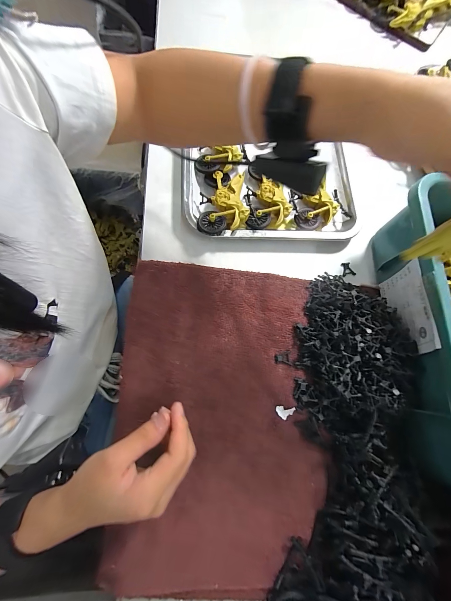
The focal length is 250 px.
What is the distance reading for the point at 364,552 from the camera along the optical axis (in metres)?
0.236

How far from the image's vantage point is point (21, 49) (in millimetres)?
159

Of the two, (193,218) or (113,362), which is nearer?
(193,218)

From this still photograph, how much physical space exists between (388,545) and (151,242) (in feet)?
1.386

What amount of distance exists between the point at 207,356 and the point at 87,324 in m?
0.159

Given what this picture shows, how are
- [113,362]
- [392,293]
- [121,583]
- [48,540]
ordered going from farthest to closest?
[113,362] → [392,293] → [121,583] → [48,540]

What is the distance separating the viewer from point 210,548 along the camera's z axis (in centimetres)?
25.1

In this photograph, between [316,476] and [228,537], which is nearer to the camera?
[228,537]

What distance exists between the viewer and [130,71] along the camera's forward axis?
0.693ft

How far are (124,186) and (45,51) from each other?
81.0 cm

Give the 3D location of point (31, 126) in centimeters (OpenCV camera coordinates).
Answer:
(-13.6, -12.3, 17.3)

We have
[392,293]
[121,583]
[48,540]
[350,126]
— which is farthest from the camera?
[392,293]

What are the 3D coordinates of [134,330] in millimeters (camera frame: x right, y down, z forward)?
(-112, 37, 301)

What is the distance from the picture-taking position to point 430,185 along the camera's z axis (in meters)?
0.298

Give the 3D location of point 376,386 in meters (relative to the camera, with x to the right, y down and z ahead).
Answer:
(0.168, 0.095, 0.277)

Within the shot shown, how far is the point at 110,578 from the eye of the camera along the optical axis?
0.770 feet

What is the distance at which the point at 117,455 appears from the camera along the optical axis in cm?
20.1

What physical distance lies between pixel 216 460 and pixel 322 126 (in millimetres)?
333

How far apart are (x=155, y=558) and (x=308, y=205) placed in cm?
46.2

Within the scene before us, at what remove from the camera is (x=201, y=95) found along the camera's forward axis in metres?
0.210

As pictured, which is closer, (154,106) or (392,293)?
(154,106)

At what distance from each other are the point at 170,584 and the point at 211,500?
3.03 inches

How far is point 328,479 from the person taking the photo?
0.936 ft
